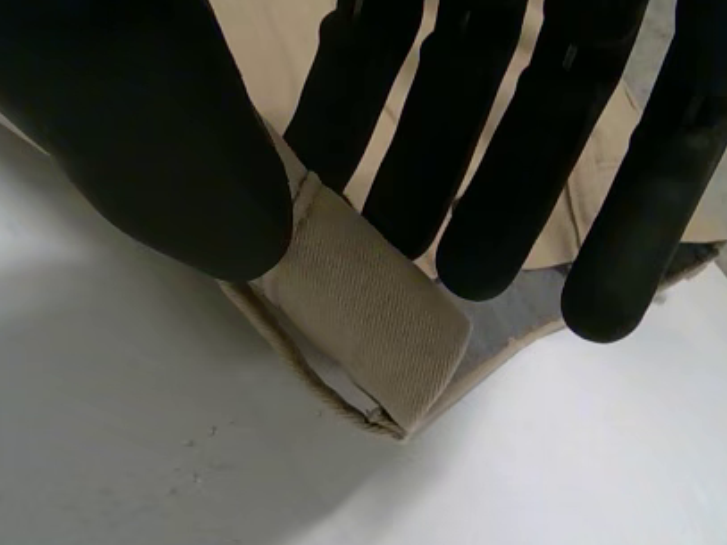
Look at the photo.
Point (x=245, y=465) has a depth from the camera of 15.6 centimetres.
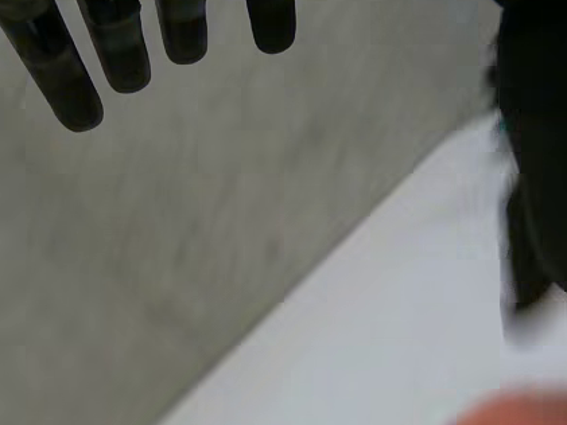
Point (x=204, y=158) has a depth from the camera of 73.6 centimetres.
